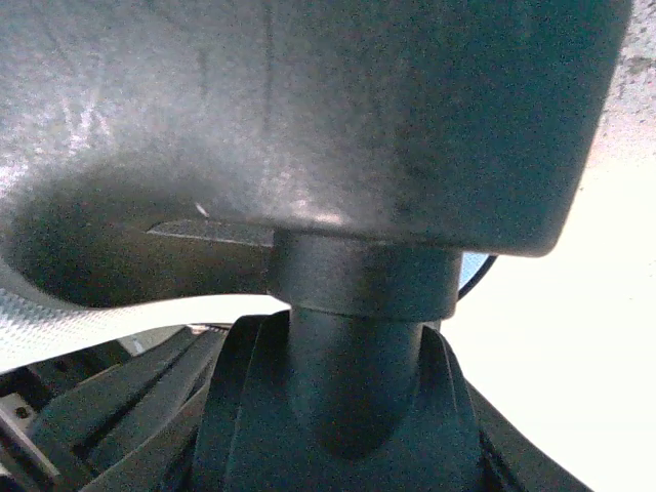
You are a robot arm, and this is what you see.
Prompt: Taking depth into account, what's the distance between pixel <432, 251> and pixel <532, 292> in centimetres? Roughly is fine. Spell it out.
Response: twenty-two centimetres

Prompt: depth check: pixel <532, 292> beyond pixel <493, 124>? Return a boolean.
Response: true

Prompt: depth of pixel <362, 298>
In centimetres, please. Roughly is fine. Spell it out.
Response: six centimetres

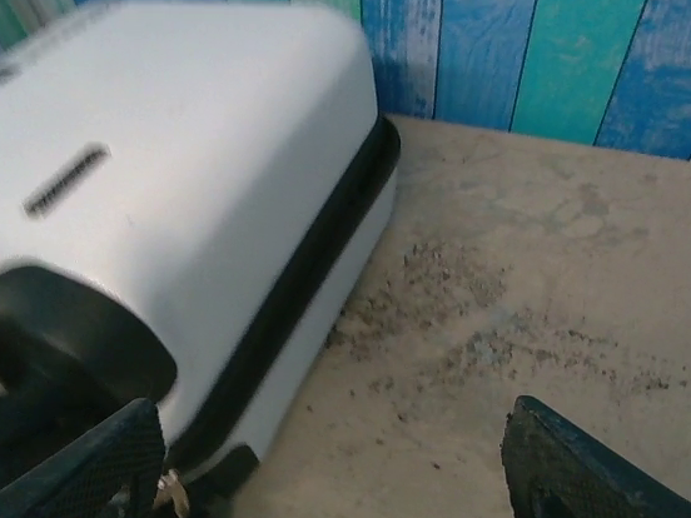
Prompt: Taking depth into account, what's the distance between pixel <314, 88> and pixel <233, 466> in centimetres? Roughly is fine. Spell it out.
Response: twenty-five centimetres

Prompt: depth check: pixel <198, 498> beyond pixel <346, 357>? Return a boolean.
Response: false

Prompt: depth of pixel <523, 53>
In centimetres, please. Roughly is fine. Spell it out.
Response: fifty-three centimetres

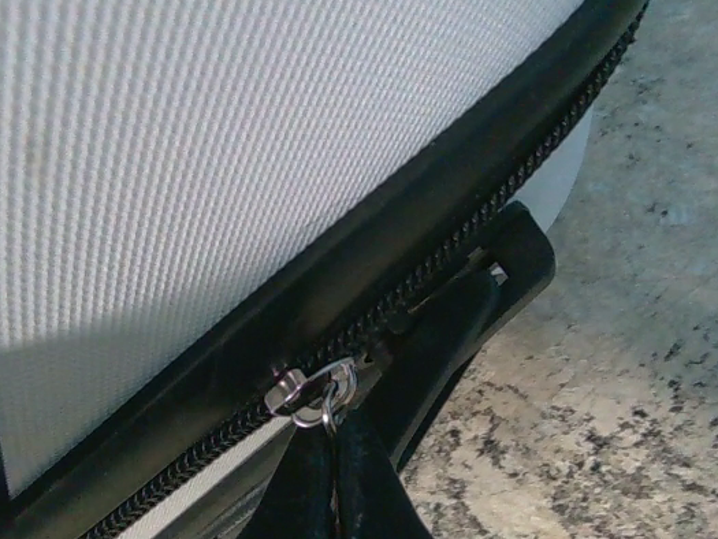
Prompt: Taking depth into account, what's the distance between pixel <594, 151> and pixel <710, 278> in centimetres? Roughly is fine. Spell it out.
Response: five centimetres

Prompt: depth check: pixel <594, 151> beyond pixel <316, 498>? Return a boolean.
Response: true

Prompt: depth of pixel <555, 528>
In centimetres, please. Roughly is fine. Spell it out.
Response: sixteen centimetres

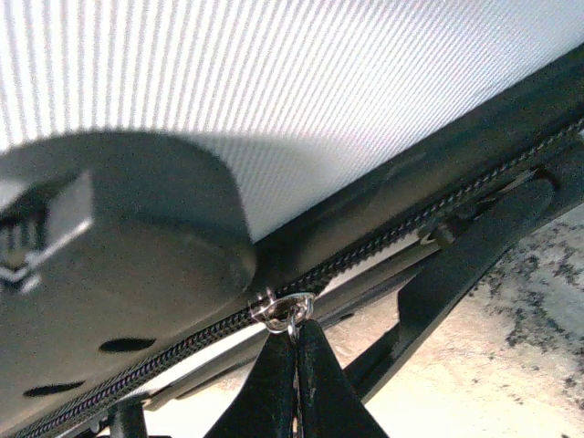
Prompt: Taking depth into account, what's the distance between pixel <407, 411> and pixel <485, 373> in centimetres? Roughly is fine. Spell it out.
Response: four centimetres

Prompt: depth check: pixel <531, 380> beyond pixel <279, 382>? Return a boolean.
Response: true

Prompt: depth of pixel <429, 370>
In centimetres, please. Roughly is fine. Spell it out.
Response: sixteen centimetres

